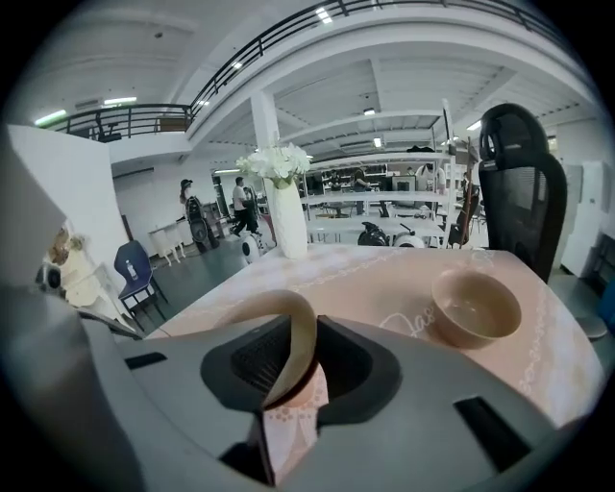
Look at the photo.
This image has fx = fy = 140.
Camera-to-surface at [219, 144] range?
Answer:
3.17 metres
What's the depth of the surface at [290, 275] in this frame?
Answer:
0.30 metres
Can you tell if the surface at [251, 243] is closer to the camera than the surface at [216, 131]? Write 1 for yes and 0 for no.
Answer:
1
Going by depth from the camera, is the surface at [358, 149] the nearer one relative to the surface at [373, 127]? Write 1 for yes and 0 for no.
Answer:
0
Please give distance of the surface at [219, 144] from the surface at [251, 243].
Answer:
3.50 metres
